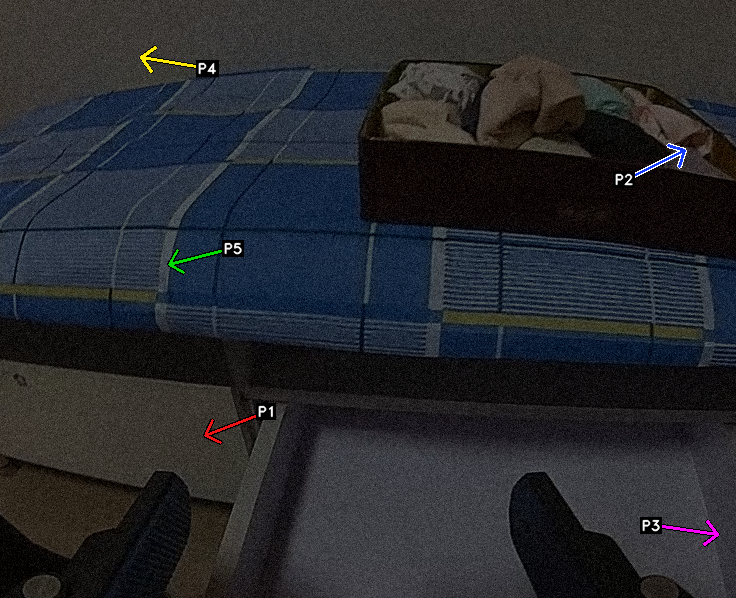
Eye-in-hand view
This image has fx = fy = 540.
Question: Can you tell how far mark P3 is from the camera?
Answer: around 15.2 inches

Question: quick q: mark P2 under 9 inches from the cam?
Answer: no

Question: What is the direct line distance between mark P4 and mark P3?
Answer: around 38.2 inches

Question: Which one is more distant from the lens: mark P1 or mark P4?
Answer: mark P4

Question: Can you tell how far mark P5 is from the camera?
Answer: around 13.1 inches

